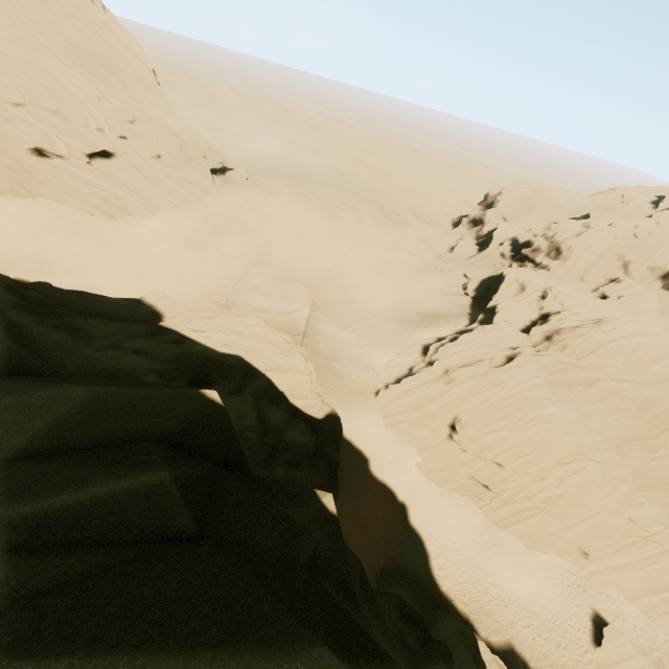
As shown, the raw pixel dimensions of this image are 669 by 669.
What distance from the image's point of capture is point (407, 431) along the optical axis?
1197 inches

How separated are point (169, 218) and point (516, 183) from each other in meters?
68.1

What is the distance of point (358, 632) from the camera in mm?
1675

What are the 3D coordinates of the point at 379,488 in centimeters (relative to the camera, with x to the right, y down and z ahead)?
(380, 1289, 2797)

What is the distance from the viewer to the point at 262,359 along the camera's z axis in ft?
63.7

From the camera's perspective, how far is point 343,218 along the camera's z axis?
5531cm

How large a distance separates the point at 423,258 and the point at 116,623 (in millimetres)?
63640

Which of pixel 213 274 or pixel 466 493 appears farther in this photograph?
pixel 213 274

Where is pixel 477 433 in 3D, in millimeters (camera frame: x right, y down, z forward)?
(11537, 7987, 27047)

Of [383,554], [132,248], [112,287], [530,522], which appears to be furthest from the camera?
[132,248]

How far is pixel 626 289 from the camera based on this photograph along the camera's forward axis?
3922cm

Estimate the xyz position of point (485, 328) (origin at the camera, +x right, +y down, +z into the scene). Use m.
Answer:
(16.21, -0.62, 35.91)

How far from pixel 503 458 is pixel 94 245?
4386 centimetres

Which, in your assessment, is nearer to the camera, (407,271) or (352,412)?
(352,412)

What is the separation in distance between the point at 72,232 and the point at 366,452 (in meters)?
36.9

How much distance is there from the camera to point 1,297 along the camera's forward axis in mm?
17484

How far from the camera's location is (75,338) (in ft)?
57.3

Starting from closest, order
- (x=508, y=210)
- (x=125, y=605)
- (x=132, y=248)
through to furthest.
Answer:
(x=125, y=605), (x=132, y=248), (x=508, y=210)

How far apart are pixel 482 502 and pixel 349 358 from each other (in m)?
18.0

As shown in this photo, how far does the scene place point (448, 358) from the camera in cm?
3344

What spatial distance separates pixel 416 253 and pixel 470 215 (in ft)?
92.4

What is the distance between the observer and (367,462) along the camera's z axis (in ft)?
95.0

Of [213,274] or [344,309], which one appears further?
[344,309]
